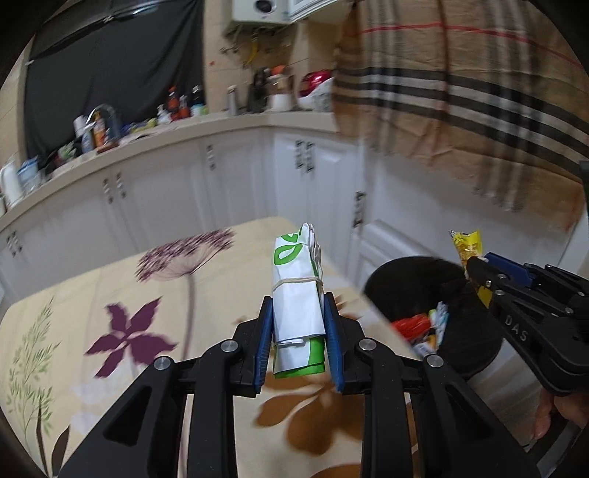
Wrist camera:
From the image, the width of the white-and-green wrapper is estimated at 2.3 centimeters.
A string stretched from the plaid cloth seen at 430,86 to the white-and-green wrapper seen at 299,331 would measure 46.5 centimeters.
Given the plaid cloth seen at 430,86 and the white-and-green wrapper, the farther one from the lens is the plaid cloth.
